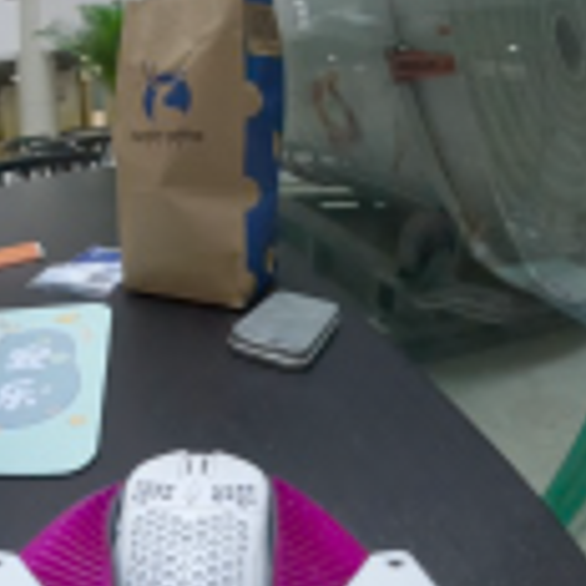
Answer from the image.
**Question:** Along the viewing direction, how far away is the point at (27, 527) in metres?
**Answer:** 0.158

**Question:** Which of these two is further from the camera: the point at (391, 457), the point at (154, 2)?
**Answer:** point at (154, 2)

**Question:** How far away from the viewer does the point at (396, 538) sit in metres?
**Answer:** 0.186

